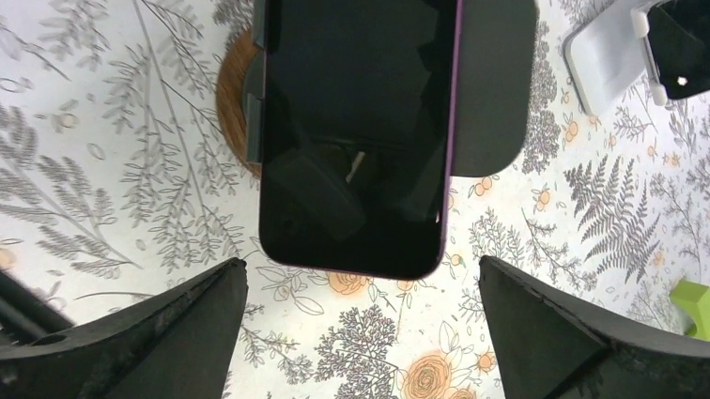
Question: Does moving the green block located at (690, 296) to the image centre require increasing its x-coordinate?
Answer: no

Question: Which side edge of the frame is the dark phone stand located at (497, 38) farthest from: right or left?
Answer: left

